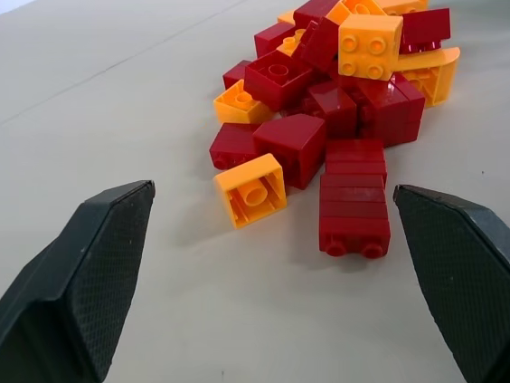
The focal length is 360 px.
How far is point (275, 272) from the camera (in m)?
0.160
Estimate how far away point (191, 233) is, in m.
0.182
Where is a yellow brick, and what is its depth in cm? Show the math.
Position in the image: (251, 187)
Edge pixels: (223, 203), (282, 177)
Size in the image = sqrt((282 - 223)^2 + (203 - 177)^2) = 64 px
Physical size ≈ 3.2 cm
Distance from the camera = focal length * physical size / size in the image = 360 * 3.2 / 64 = 18.0 cm
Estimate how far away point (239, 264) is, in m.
0.165
